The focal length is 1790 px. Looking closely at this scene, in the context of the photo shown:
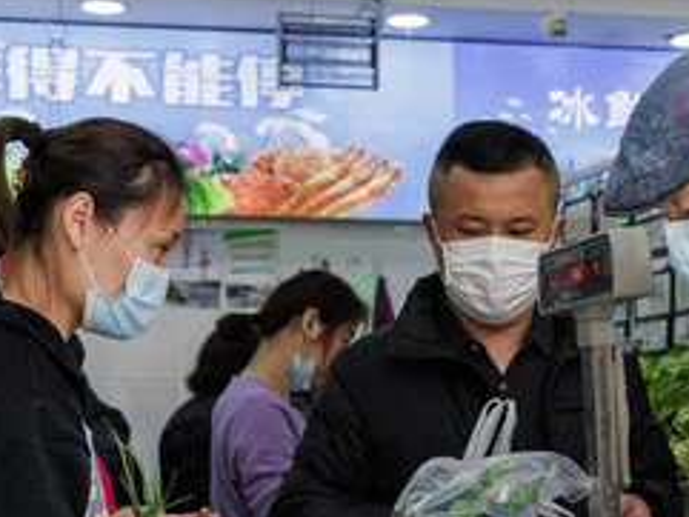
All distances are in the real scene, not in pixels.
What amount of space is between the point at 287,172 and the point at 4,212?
26.8 ft

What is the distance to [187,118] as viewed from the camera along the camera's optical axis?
10.6m

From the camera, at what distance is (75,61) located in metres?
10.6

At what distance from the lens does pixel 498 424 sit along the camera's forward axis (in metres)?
3.14

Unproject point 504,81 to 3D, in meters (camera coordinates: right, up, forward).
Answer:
(0.98, 1.09, 11.01)

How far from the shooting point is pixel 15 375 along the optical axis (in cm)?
226

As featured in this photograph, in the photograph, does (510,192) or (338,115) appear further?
(338,115)

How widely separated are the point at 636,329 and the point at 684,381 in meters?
1.20

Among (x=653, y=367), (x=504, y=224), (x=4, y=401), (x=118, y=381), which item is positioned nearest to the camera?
(x=4, y=401)

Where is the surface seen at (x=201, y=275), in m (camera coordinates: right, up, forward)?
(-0.84, -0.10, 10.54)

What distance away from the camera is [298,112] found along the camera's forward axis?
10702 mm

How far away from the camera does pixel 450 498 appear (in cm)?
251

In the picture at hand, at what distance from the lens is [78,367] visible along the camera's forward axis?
243 centimetres

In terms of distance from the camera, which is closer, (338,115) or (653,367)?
(653,367)

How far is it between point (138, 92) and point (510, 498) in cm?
827

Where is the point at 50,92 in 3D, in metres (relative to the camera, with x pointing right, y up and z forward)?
(-1.69, 0.95, 10.45)

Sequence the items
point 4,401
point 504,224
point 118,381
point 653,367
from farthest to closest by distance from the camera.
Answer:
point 118,381
point 653,367
point 504,224
point 4,401

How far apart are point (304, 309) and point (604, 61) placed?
6.51m

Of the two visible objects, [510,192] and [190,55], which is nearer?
[510,192]

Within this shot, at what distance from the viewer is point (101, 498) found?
242 cm

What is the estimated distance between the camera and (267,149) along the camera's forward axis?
10.6 metres

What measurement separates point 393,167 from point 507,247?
755cm

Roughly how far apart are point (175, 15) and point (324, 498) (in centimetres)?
752
